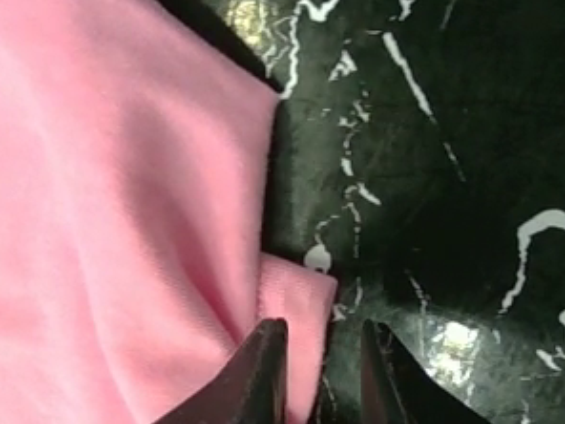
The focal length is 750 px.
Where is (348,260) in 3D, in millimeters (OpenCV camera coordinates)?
(14, 10, 159)

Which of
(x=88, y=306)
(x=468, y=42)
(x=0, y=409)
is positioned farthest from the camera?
(x=0, y=409)

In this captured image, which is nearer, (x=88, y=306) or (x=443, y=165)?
(x=443, y=165)

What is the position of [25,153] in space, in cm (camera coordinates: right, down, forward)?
(-5.8, -1.3, 17.5)

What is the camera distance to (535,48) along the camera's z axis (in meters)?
0.132

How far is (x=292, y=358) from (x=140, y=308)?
0.035 metres

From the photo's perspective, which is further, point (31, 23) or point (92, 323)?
point (92, 323)

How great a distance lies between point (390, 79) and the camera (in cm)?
14.4

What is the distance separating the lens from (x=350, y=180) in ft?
0.502

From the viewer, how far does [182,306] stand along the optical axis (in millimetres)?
158

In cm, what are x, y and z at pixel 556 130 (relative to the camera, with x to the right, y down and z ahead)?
(5.1, -1.5, 13.6)

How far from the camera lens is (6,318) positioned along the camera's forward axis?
19.4 centimetres

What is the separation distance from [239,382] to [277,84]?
68mm

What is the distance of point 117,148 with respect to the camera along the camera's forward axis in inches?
5.90

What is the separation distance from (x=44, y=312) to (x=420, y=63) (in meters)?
0.111

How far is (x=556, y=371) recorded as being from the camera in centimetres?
15.1

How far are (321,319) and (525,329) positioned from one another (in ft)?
0.141

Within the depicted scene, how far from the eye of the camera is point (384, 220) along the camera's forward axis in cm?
15.3

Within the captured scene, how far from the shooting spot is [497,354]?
154 mm

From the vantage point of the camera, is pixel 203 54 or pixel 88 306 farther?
pixel 88 306

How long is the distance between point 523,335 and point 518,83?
5.2cm

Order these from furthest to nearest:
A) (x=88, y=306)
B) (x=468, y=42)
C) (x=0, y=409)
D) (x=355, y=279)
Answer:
(x=0, y=409)
(x=88, y=306)
(x=355, y=279)
(x=468, y=42)

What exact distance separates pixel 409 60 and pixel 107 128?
0.196ft
